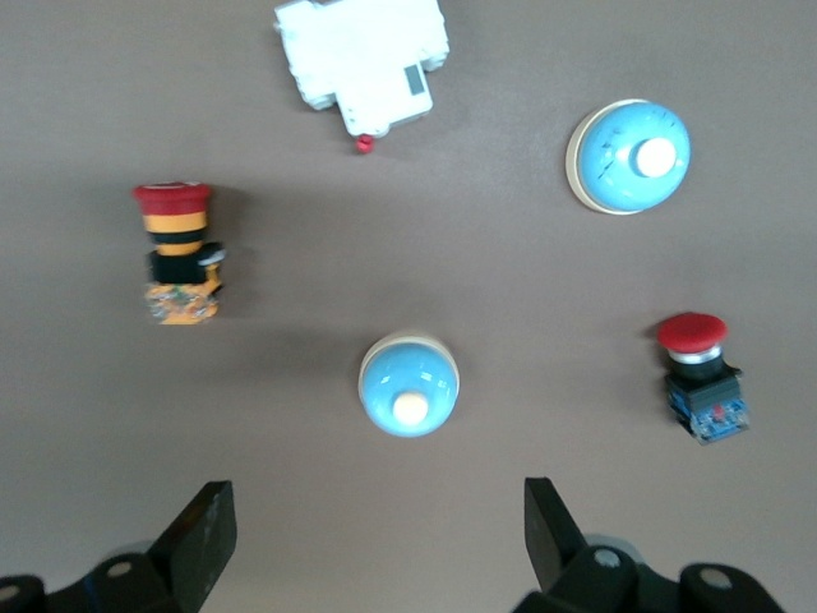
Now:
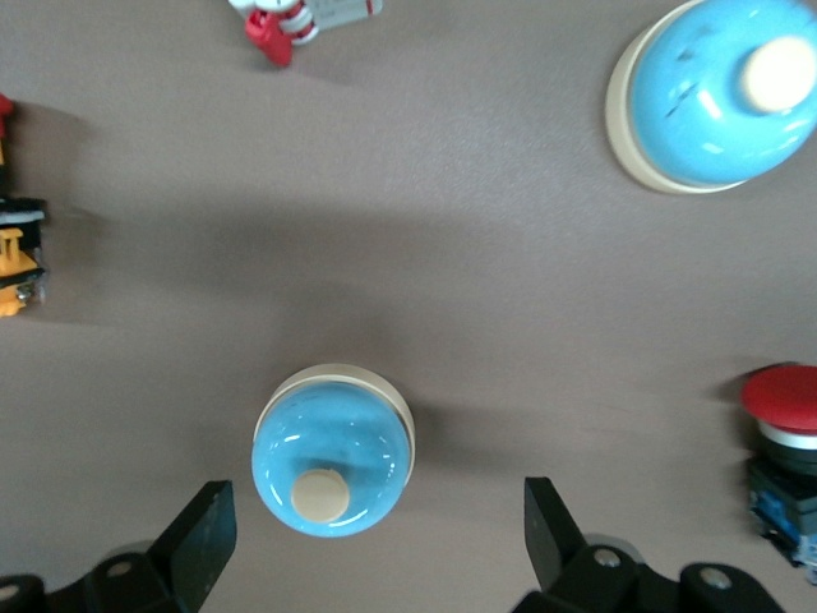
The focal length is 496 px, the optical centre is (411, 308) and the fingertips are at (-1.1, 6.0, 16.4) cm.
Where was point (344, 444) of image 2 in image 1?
[419, 379]
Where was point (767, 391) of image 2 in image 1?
[673, 330]
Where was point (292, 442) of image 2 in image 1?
[387, 381]
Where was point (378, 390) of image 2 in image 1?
[434, 346]
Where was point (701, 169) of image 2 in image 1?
[621, 203]
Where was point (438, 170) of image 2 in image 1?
[464, 209]
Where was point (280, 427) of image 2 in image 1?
[379, 372]
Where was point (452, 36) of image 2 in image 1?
[471, 125]
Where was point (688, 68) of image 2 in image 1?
[608, 152]
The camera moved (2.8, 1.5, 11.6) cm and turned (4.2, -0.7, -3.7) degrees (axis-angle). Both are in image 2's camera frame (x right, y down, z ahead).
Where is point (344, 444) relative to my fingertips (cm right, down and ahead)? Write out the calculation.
Match in image 1: (419, 379)
Lens distortion: small
Without the rotation = (419, 379) rotated by (-4.2, 0.7, 3.7) degrees = (419, 417)
Disparity in x = 419 - 344 = 75 px
Pixels from centre = 419 - 411 = 8 px
Depth = (focal length * move right - pixels from centre * move ahead) / disparity = (496 * 2.8 - 8 * 11.6) / 75 = (1388.8 - 92.8) / 75 = 1296 / 75 = 17.3 cm
Right of the camera = (x - centre x) * depth / focal length = (344 - 411) * 17.3 / 496 = -2.3 cm
Down from the camera = (y - centre y) * depth / focal length = (444 - 308) * 17.3 / 496 = 4.7 cm
Offset = (right, down, depth) - fingertips = (-2.3, 4.7, 17.3) - (-1.1, 6.0, 16.4) = (-1.2, -1.3, 0.9) cm
Would closing now pinch that exact spot? maybe
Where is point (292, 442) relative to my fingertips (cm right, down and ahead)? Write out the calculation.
Match in image 1: (387, 381)
Lens distortion: small
Without the rotation = (387, 381) rotated by (-4.2, 0.7, 3.7) degrees = (387, 417)
Disparity in x = 387 - 292 = 95 px
Pixels from centre = 387 - 411 = -24 px
Depth = (focal length * move right - pixels from centre * move ahead) / disparity = (496 * 2.8 - (-24) * 11.6) / 95 = (1388.8 - (-278.4)) / 95 = 1667.2 / 95 = 17.5 cm
Right of the camera = (x - centre x) * depth / focal length = (292 - 411) * 17.5 / 496 = -4.2 cm
Down from the camera = (y - centre y) * depth / focal length = (442 - 308) * 17.5 / 496 = 4.7 cm
Offset = (right, down, depth) - fingertips = (-4.2, 4.7, 17.5) - (-1.1, 6.0, 16.4) = (-3.1, -1.3, 1.1) cm
Would closing now pinch that exact spot? maybe
